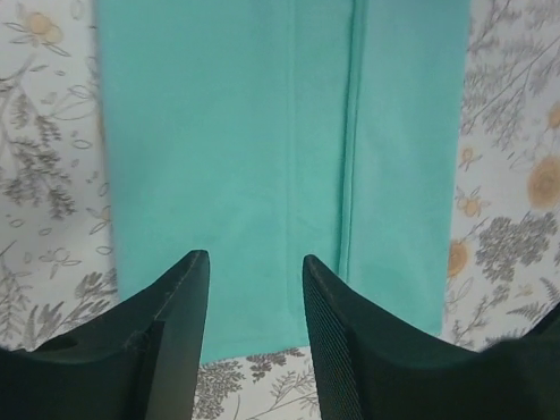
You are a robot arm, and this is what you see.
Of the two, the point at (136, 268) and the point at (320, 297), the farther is the point at (136, 268).
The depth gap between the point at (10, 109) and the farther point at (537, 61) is 5 in.
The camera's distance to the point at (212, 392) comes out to 12 in.
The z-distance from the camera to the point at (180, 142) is 10 in.
